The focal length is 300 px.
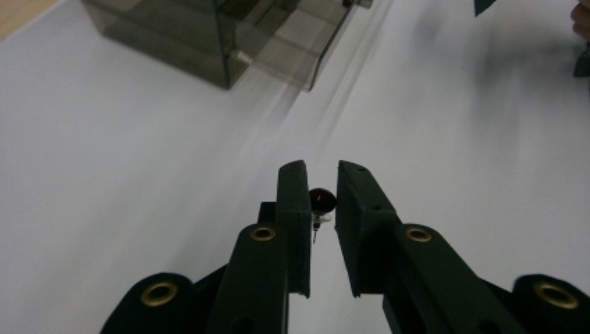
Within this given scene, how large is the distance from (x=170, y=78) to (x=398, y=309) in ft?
0.82

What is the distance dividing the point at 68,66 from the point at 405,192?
29.3 cm

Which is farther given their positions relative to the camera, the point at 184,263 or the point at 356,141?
the point at 356,141

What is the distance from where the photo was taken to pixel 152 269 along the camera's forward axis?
0.18 m

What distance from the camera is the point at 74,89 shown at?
0.787ft

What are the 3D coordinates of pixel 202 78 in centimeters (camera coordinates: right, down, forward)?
(-7.7, -7.5, 25.6)

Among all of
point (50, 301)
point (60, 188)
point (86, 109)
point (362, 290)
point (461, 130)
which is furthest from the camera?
point (461, 130)

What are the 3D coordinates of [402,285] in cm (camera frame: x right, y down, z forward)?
(2.5, 2.7, 6.9)

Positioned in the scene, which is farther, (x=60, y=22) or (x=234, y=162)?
(x=60, y=22)

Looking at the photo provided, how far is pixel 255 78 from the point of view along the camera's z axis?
0.26 meters

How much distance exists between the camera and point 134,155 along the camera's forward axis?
219 millimetres

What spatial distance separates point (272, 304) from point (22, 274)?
0.668 ft

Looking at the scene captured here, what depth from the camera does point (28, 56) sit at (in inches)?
9.89

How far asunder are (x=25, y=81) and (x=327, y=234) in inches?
10.47

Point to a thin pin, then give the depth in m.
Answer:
(320,203), 0.096 m

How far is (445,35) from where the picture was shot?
0.31 metres

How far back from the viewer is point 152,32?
235 mm

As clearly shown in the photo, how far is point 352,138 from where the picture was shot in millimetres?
243
